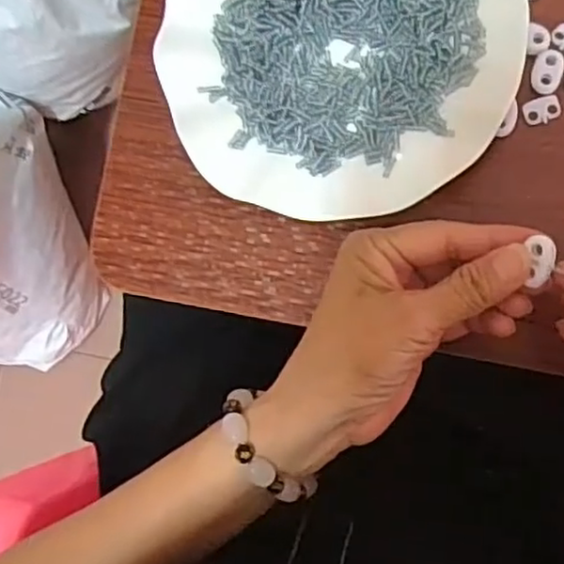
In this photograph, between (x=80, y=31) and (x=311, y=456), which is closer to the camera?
(x=311, y=456)

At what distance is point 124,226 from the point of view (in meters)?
0.39

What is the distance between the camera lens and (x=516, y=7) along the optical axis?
0.32 m

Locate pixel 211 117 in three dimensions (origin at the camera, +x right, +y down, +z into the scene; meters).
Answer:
(-0.036, -0.087, 0.361)

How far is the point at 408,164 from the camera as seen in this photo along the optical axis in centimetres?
33.6

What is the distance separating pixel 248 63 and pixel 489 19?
0.13m

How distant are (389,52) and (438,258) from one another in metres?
0.12

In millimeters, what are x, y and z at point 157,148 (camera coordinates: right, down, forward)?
(-69, -76, 391)

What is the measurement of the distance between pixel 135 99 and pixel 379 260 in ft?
0.60

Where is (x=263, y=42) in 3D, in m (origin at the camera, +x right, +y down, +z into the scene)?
(-0.009, -0.127, 0.361)

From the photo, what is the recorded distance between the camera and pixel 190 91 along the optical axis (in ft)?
1.19

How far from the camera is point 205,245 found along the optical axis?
1.244ft

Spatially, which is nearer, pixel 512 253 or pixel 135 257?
pixel 512 253

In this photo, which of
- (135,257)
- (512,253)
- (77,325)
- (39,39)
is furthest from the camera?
(77,325)

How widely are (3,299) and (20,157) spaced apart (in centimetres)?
16.7

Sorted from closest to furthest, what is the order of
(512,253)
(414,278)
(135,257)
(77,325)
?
(512,253), (414,278), (135,257), (77,325)

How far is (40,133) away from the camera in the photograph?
81.5 centimetres

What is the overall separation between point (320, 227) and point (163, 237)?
9.0 centimetres

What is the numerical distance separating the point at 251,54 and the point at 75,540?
25.8cm

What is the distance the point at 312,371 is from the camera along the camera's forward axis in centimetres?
28.0

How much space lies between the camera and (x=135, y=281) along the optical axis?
389mm

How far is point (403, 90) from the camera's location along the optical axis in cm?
34.4

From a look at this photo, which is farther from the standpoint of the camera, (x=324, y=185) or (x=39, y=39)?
(x=39, y=39)
